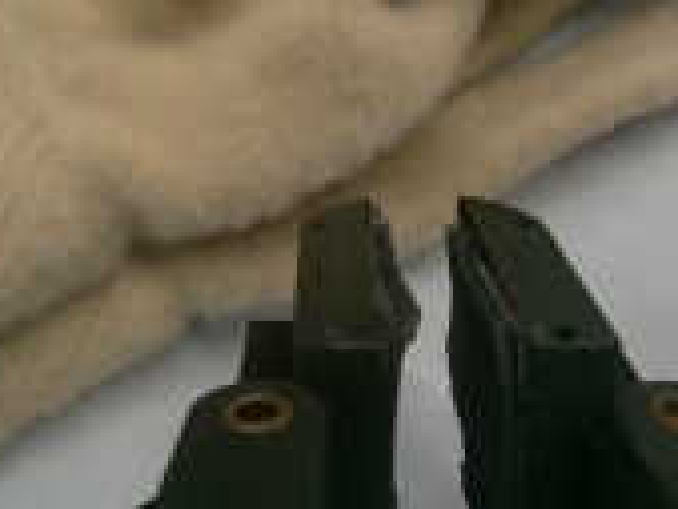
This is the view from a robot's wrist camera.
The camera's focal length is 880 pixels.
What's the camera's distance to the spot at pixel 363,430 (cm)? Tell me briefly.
8 centimetres.

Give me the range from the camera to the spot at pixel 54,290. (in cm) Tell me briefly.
12 centimetres, roughly.

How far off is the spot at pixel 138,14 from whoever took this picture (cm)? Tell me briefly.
13 centimetres.

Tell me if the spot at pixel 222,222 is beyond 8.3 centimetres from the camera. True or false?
True.

